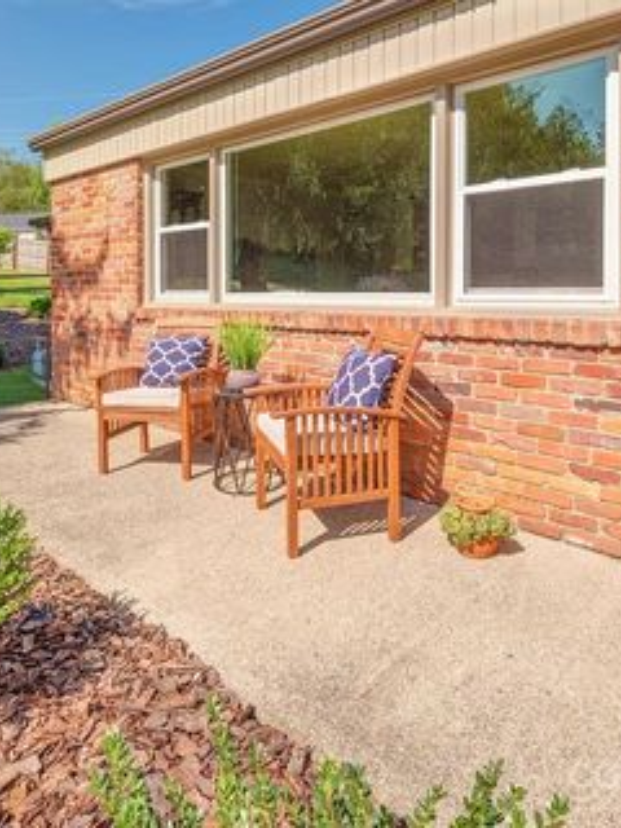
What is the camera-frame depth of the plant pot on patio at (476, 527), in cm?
377.0
